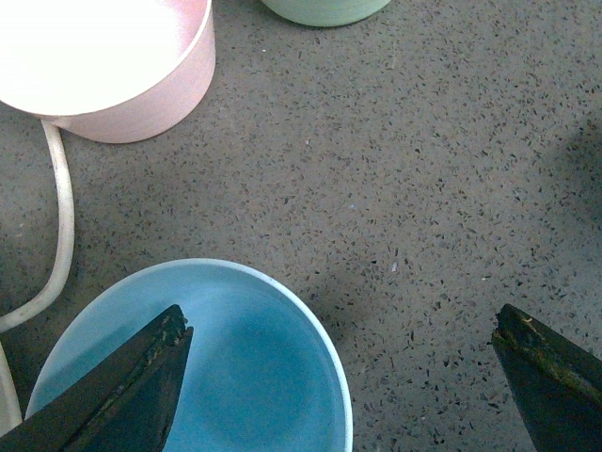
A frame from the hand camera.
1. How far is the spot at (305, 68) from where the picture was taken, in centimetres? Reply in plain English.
The distance from the camera to the spot at (305, 68) is 20.9 cm.
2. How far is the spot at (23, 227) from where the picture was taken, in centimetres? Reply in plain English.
The distance from the camera to the spot at (23, 227) is 19.4 cm.
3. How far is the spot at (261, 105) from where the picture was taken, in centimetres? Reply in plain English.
The distance from the camera to the spot at (261, 105) is 20.4 cm.
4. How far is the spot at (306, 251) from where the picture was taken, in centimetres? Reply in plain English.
The distance from the camera to the spot at (306, 251) is 17.9 cm.
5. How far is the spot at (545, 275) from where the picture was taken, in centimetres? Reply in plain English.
The distance from the camera to the spot at (545, 275) is 16.7 cm.
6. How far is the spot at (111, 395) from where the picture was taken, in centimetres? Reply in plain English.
The distance from the camera to the spot at (111, 395) is 6.8 cm.
